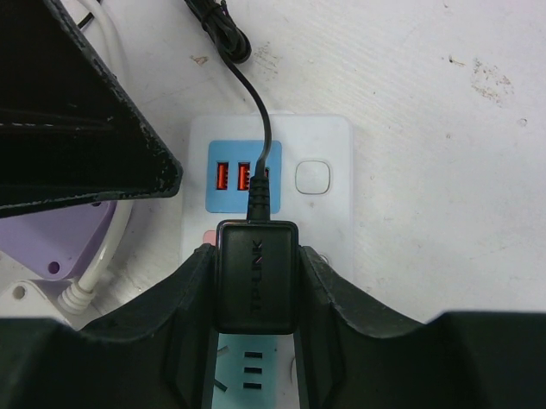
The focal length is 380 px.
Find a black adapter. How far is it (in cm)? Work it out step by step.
Position in the image: (256, 267)
Edges: (255, 333), (257, 222)
Apparent size = √((257 - 255)² + (333 - 222)²) = 111 px
True size ≈ 3.5 cm
Depth = focal length · true size / apparent size = 380 · 3.5 / 111 = 12.0 cm
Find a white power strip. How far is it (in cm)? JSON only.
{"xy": [312, 135], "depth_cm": 17.1}
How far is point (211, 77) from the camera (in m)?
0.213
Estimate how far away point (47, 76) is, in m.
0.097
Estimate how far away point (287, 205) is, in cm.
16.7
